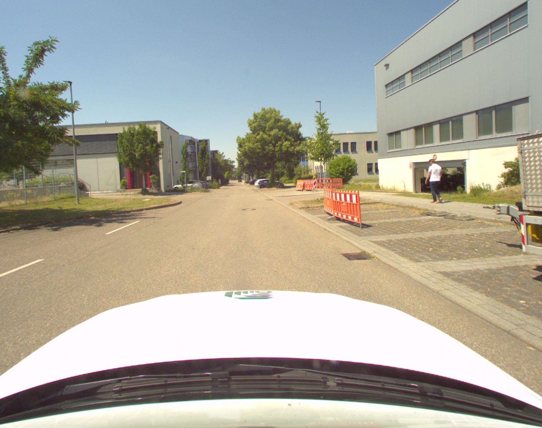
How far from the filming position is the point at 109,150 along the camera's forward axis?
37.3 meters

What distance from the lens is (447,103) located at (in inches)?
831

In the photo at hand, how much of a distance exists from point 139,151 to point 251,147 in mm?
14663

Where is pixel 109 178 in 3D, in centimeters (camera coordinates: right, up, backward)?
(-2202, 474, -3767)

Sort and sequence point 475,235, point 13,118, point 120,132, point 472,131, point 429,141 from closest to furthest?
1. point 475,235
2. point 13,118
3. point 472,131
4. point 429,141
5. point 120,132

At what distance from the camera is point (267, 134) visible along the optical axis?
39091 mm

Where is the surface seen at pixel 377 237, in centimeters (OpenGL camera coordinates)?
(266, -54, -779)

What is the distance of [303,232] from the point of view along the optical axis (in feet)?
29.3

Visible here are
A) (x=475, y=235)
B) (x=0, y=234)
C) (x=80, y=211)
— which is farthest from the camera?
(x=80, y=211)

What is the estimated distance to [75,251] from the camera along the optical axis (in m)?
6.81

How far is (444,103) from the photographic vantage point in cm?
2135

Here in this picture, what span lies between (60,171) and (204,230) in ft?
125

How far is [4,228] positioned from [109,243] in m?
5.04

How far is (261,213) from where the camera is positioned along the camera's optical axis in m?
14.0

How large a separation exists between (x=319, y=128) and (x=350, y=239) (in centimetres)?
1088

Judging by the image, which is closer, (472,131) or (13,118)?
(13,118)

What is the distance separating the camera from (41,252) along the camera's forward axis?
669cm

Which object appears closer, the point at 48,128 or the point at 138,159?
the point at 48,128

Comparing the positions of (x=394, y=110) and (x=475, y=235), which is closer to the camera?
(x=475, y=235)

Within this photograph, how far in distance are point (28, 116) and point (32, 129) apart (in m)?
3.28

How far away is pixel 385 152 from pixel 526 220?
27854mm

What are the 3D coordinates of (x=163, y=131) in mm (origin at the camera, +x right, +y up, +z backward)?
(-15271, 11487, -38921)

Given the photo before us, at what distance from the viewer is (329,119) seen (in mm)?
16772
